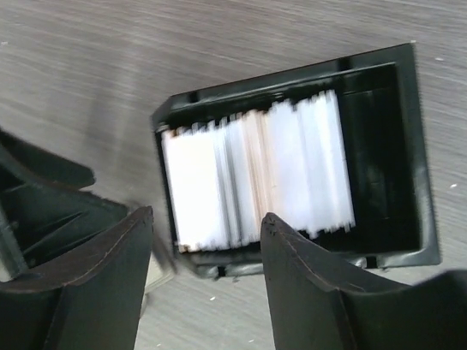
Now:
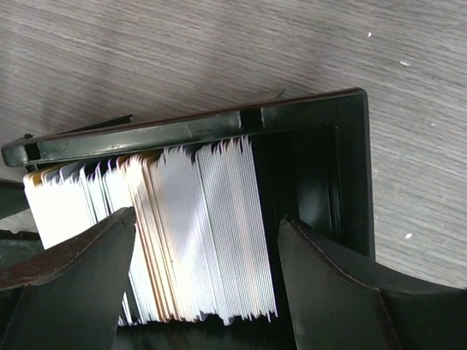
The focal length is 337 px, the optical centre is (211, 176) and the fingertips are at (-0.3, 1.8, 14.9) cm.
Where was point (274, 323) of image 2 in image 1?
[352, 231]
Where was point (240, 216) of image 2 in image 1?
[326, 150]
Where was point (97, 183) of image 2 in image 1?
[221, 132]
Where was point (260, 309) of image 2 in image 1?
[340, 222]
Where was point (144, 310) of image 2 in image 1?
[248, 227]
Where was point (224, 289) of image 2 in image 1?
[311, 208]
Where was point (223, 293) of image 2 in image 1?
[311, 212]
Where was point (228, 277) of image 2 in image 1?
[315, 198]
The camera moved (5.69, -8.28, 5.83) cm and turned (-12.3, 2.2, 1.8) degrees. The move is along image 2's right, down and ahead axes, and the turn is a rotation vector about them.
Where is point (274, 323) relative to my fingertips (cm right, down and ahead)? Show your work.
In image 1: (352, 231)
Lens distortion: small
Corrected for the turn = (352, 231) rotated by (12.3, -2.2, -1.8) degrees = (336, 154)
Parallax in y = 154 - 323 = -169 px
Pixels from centre = 154 - 176 = -22 px
Depth = (focal length · move down - pixels from centre · move ahead) / parallax = (337 · (-8.28) - (-22) · 5.83) / (-169) = (-2790.36 - (-128.26)) / (-169) = -2662.1 / (-169) = 15.8 cm
Right of the camera = (x - centre x) · depth / focal length = (274 - 211) · 15.8 / 337 = 3.0 cm
Down from the camera = (y - centre y) · depth / focal length = (323 - 176) · 15.8 / 337 = 6.9 cm
Offset = (right, down, depth) - fingertips = (3.0, 6.9, 15.8) - (-0.3, 1.8, 14.9) = (3.3, 5.1, 0.9) cm
Is that point where the fingertips would close? no
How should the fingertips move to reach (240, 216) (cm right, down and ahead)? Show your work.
In image 1: (326, 150)
Lens distortion: small
Corrected for the turn = (326, 150) rotated by (12.3, -2.2, -1.8) degrees = (314, 72)
Parallax in y = 72 - 216 = -144 px
Pixels from centre = 72 - 176 = -104 px
Depth = (focal length · move down - pixels from centre · move ahead) / parallax = (337 · (-8.28) - (-104) · 5.83) / (-144) = (-2790.36 - (-606.32)) / (-144) = -2184.04 / (-144) = 15.2 cm
Right of the camera = (x - centre x) · depth / focal length = (240 - 211) · 15.2 / 337 = 1.3 cm
Down from the camera = (y - centre y) · depth / focal length = (216 - 176) · 15.2 / 337 = 1.8 cm
Offset = (right, down, depth) - fingertips = (1.3, 1.8, 15.2) - (-0.3, 1.8, 14.9) = (1.6, 0.0, 0.3) cm
Is that point where the fingertips would close? yes
